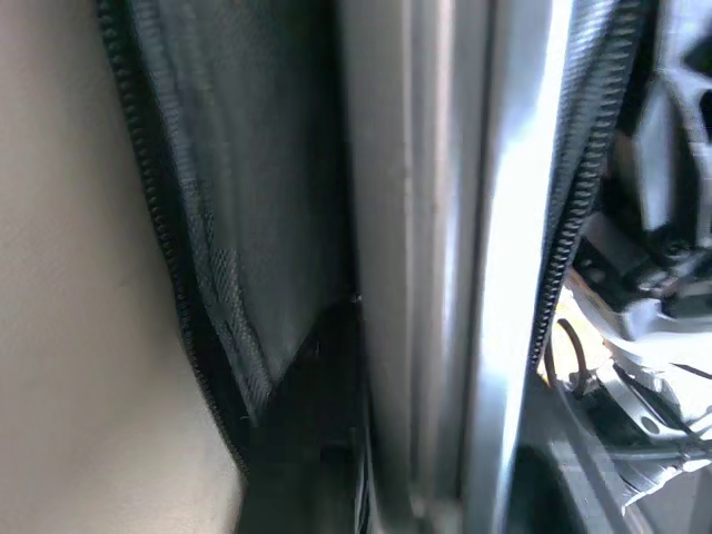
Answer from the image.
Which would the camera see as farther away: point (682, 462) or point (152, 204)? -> point (682, 462)
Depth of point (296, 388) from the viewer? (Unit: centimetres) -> 6.4 centimeters
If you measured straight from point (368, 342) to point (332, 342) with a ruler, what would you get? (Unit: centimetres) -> 0.8 centimeters
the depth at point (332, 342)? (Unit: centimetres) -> 7.0 centimeters
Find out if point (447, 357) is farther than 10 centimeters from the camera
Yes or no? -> no
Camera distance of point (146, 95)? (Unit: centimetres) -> 6.2 centimeters
